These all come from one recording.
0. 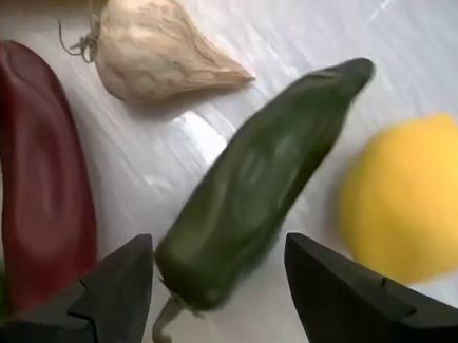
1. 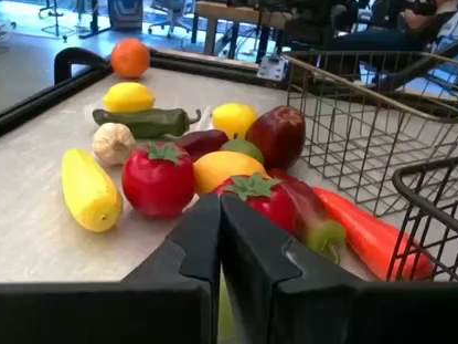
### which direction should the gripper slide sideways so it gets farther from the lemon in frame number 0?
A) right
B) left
B

